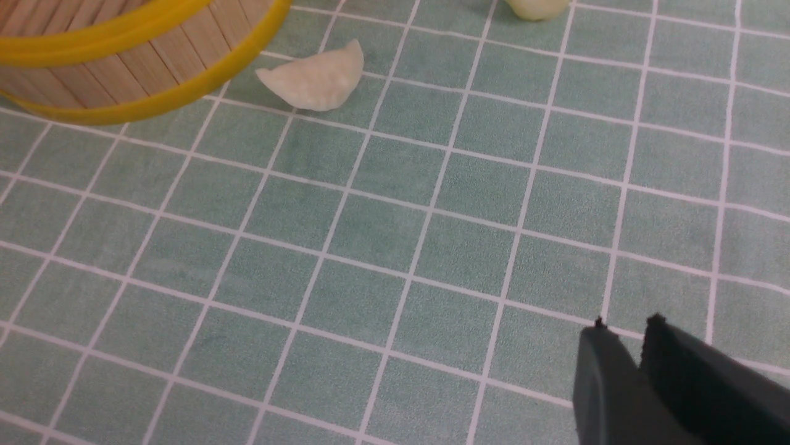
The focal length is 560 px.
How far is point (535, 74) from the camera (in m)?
0.34
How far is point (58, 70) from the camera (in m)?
0.30
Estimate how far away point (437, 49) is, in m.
0.35
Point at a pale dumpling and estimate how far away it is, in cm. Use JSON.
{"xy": [313, 82], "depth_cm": 31.9}
